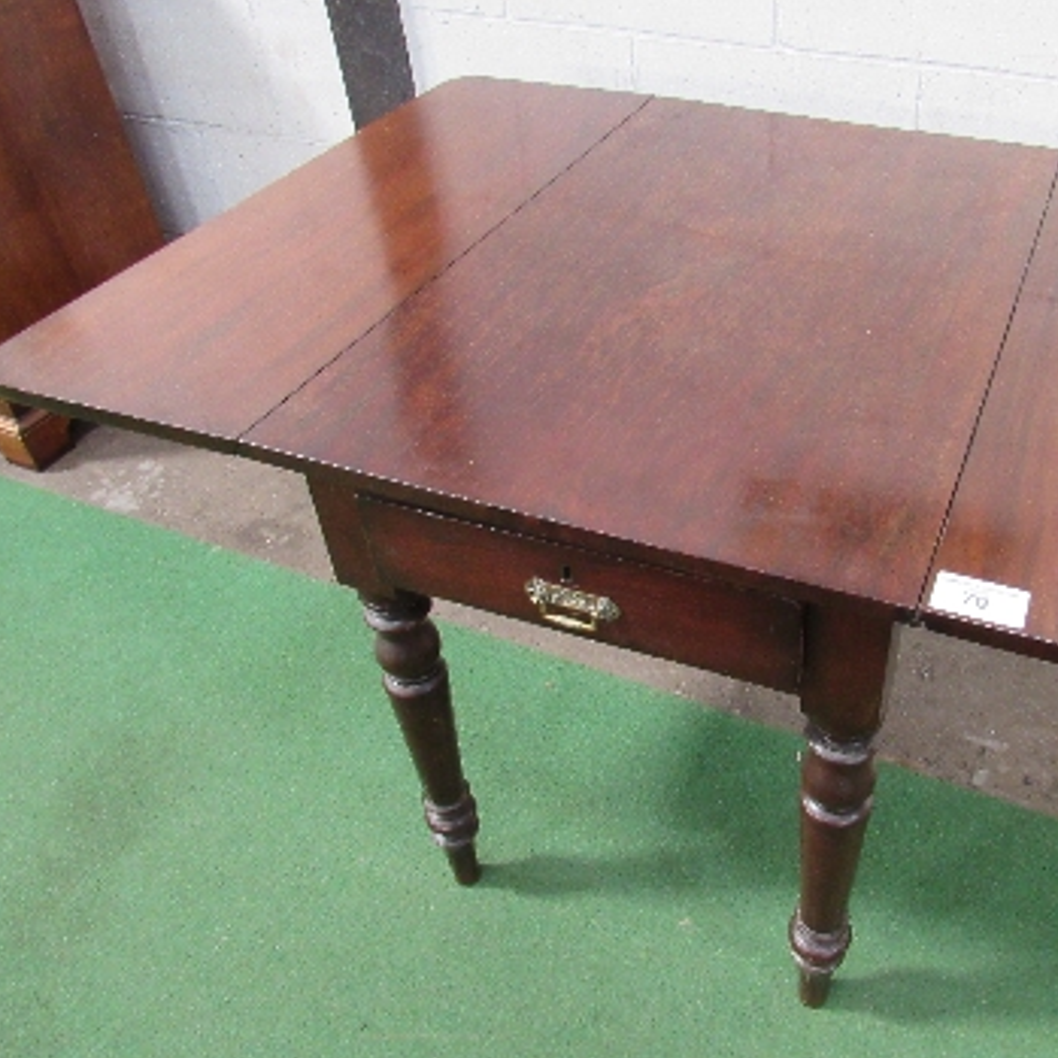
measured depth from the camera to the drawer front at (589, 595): 1.2 metres
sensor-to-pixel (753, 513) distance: 1.1 metres
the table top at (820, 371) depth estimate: 1.3 metres
